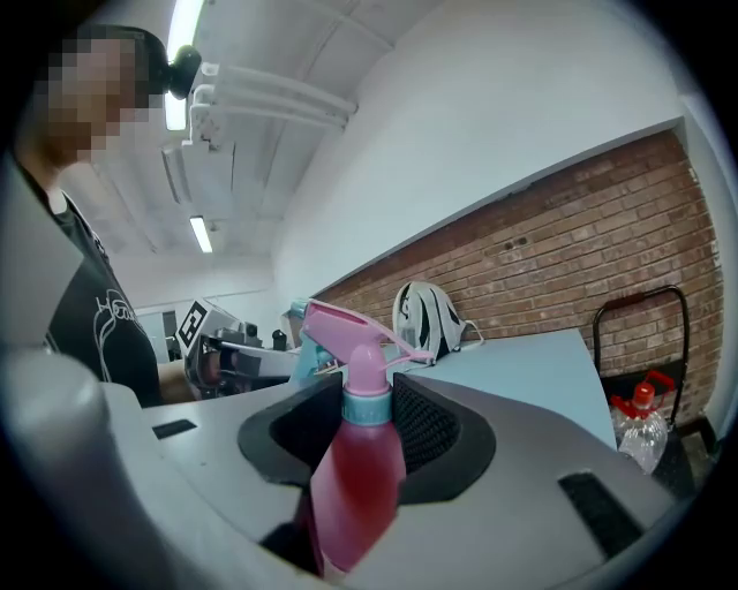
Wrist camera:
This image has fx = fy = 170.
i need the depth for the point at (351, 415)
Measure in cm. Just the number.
9.0
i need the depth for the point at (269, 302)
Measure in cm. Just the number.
379.7
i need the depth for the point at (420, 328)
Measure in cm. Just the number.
76.9
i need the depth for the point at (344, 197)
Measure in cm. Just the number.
142.4
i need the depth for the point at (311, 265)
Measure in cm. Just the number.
208.6
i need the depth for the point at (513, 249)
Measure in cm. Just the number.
68.2
